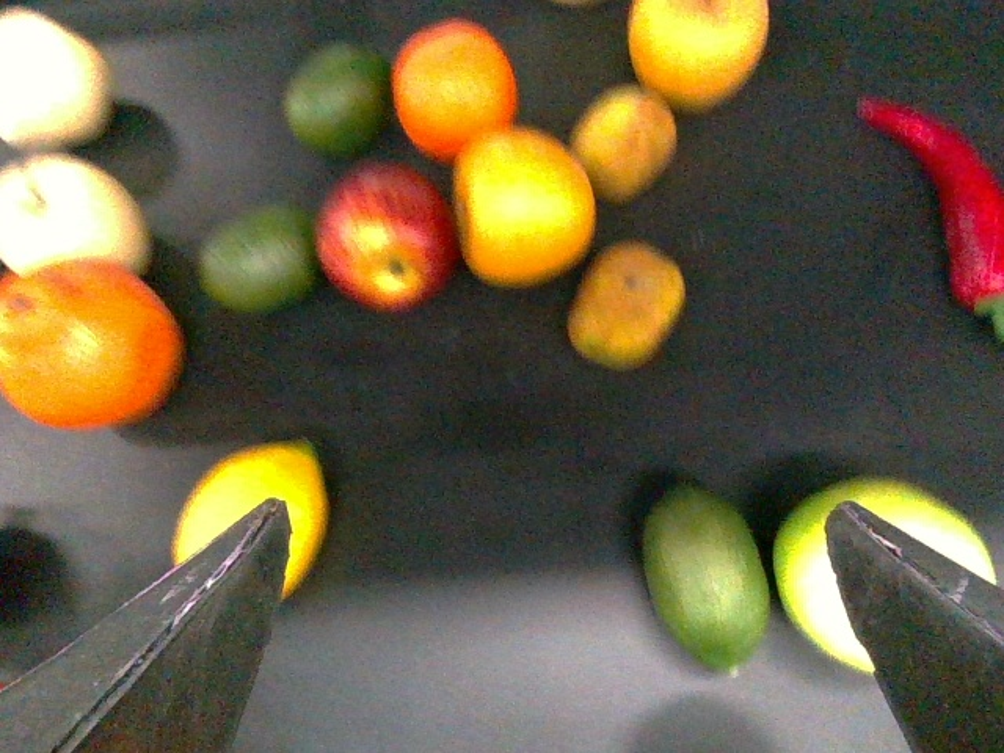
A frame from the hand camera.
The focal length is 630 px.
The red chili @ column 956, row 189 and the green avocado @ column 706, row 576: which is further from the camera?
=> red chili
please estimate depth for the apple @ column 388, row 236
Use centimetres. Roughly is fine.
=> 31
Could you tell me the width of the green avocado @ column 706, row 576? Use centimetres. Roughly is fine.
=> 5
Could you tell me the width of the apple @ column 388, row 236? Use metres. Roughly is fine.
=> 0.07
